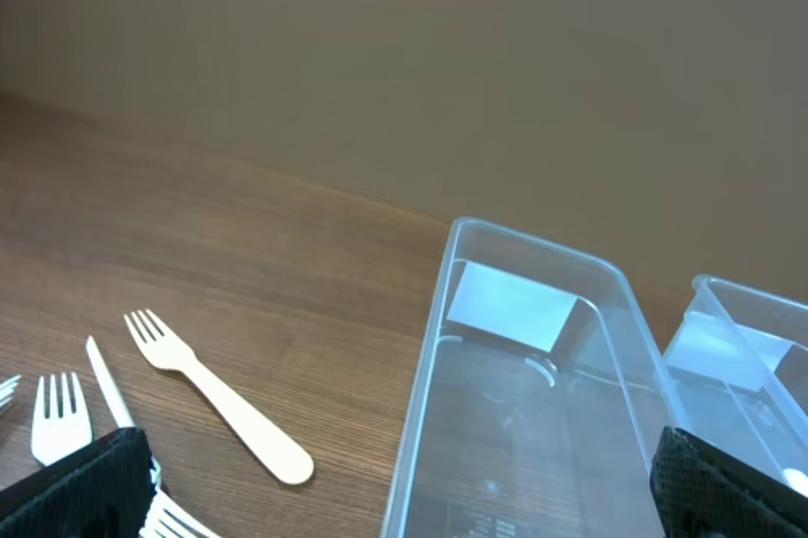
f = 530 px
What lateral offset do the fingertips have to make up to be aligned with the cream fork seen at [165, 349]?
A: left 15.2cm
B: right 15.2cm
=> A
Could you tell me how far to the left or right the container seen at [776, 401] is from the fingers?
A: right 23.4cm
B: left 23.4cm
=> A
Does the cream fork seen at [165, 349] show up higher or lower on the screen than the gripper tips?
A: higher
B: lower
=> A
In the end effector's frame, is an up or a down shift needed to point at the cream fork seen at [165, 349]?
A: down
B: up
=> A
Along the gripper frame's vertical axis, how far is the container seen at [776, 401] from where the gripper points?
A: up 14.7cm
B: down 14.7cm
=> B
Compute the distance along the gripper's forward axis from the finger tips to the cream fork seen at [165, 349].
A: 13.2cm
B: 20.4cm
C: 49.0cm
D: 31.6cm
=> B
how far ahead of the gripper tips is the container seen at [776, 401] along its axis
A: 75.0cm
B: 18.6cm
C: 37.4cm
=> B
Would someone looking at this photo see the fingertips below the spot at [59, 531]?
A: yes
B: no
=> B
